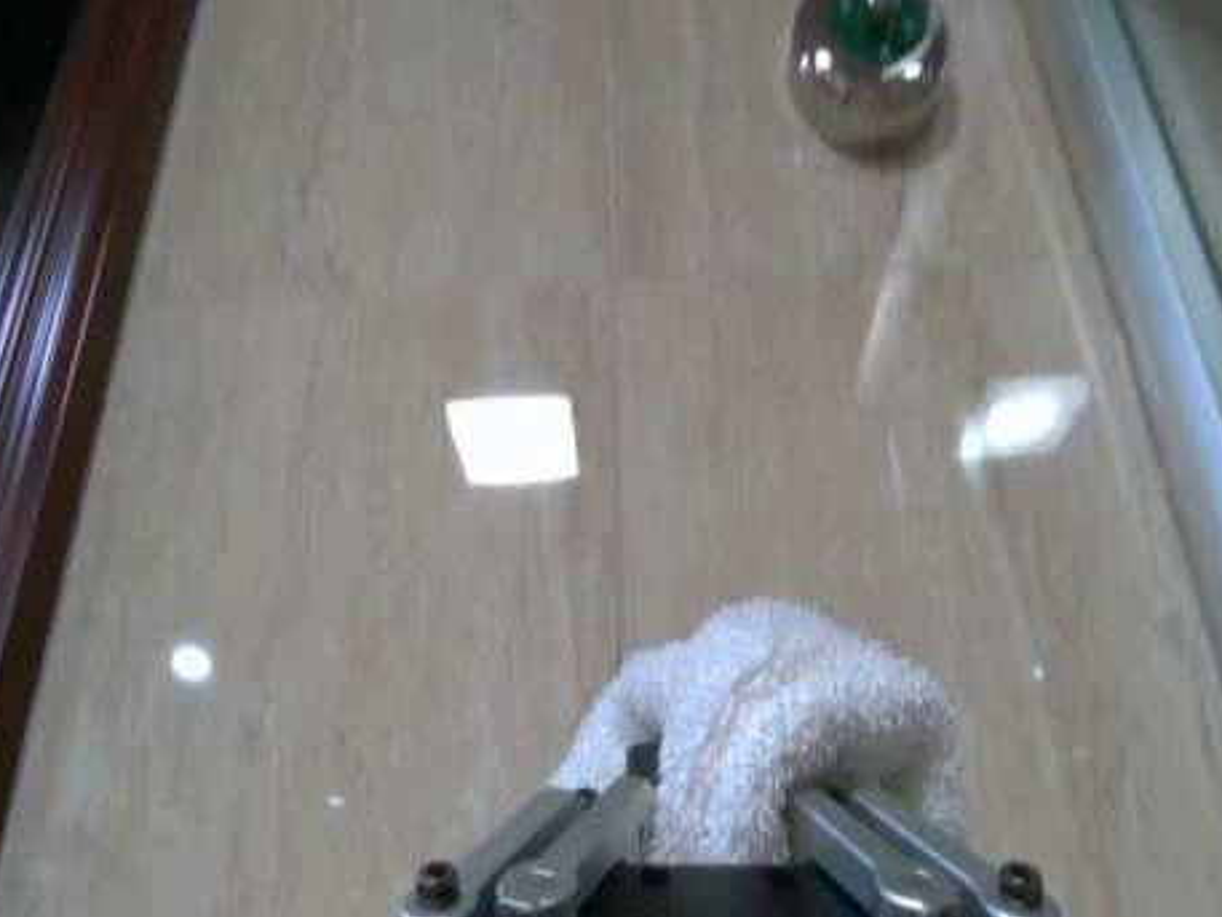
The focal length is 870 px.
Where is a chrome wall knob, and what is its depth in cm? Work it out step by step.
Pixel: (867, 54)
Endpoints: (790, 57), (945, 57)
Size in the image = 945 - 790 = 155 px
Physical size: about 8.1 cm
Depth = focal length * physical size / size in the image = 870 * 8.1 / 155 = 45.5 cm
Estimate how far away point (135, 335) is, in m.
0.41
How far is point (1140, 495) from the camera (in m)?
0.37
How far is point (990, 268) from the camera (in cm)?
42.4
